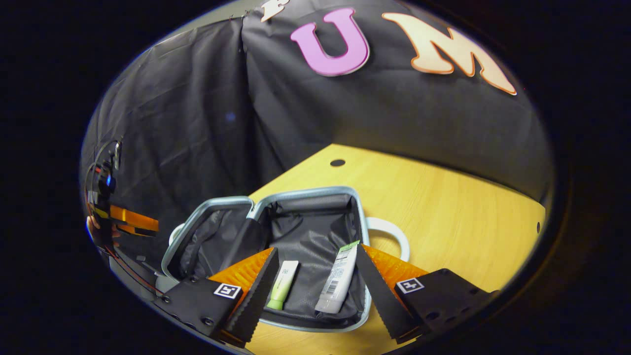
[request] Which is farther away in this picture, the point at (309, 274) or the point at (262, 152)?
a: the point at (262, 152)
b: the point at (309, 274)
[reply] a
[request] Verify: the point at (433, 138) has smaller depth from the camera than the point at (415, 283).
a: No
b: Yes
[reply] a
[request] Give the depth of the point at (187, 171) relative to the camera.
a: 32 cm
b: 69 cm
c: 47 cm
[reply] b
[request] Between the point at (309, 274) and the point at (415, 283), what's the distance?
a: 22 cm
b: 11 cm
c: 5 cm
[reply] a
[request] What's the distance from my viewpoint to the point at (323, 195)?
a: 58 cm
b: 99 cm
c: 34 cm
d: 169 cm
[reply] c
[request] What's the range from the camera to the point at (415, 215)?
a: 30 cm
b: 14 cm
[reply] a
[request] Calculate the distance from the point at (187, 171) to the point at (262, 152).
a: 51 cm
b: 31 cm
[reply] a
